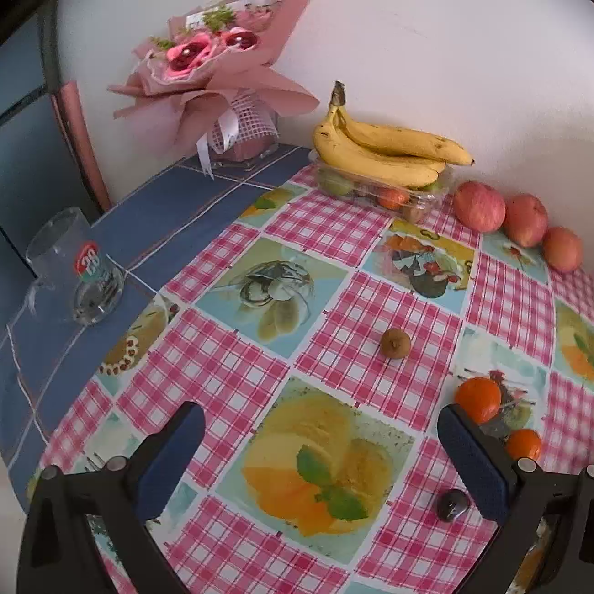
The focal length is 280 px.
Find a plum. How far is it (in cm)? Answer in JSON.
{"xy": [452, 504], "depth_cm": 15.2}
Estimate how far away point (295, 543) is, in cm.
15.3
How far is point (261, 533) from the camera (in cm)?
15.7
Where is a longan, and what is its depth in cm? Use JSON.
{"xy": [395, 343], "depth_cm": 22.0}
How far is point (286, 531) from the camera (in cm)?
15.9
